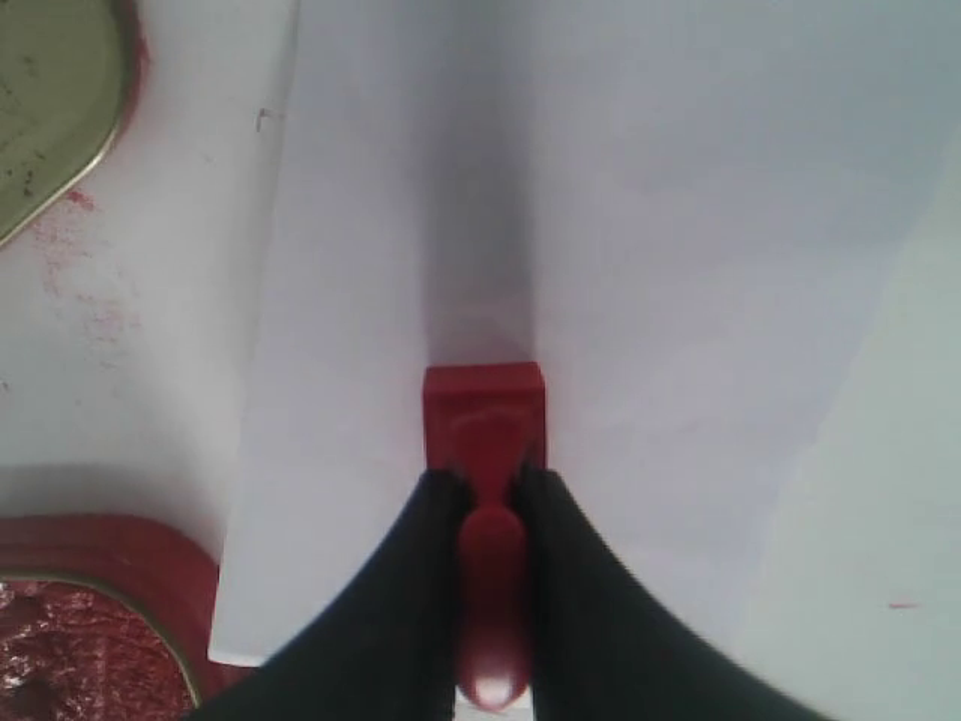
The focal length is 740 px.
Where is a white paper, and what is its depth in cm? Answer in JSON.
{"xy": [655, 199], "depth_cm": 13.1}
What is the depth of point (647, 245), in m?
0.13
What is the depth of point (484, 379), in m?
0.13
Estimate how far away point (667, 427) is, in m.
0.15
